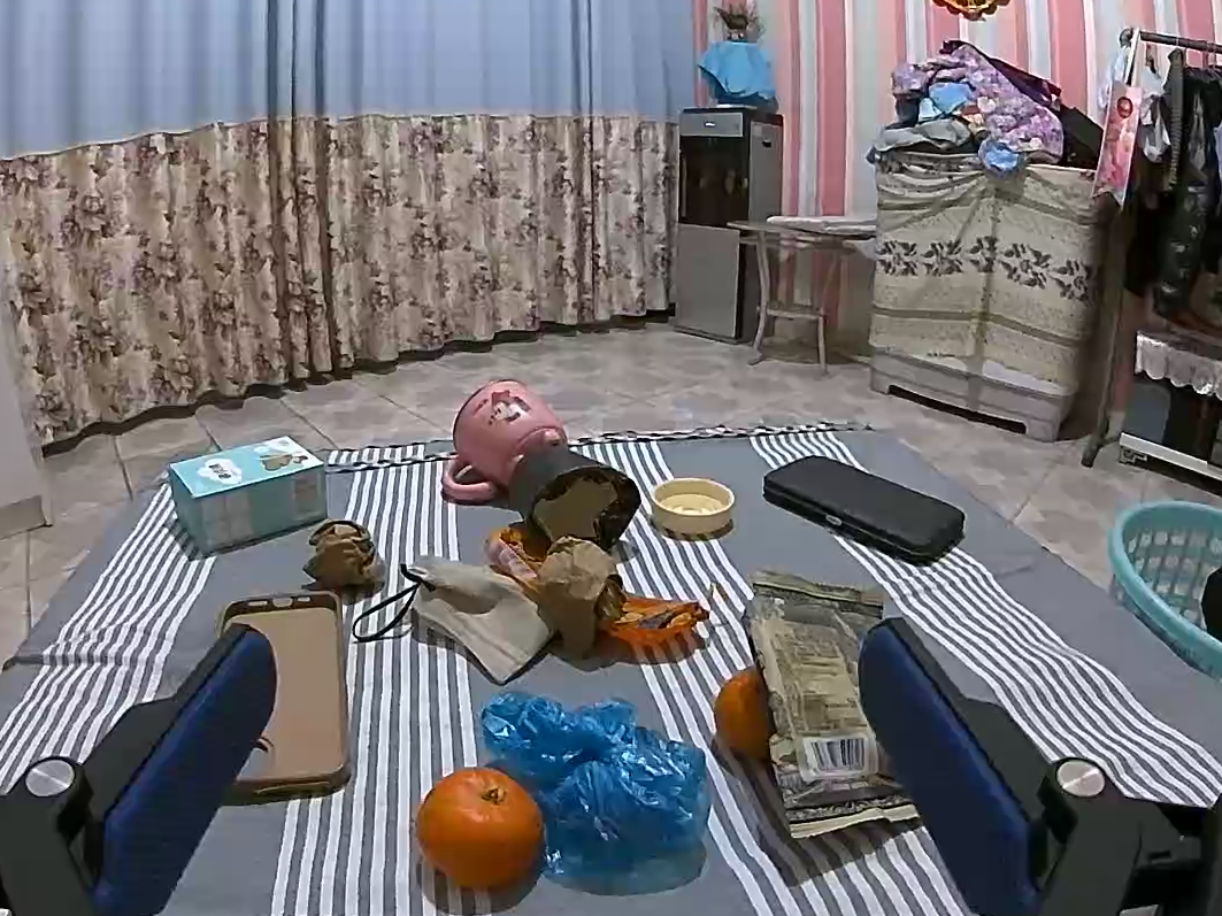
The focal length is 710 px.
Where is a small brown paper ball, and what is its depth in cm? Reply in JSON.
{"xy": [343, 554], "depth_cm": 41.6}
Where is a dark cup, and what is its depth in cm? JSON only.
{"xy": [576, 500], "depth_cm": 46.9}
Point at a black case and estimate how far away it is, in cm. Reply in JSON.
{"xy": [863, 508], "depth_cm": 49.3}
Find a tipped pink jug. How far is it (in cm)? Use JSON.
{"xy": [507, 431], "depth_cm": 54.1}
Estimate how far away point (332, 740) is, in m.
0.300
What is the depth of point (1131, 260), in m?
1.700
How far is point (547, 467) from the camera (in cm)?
46.9
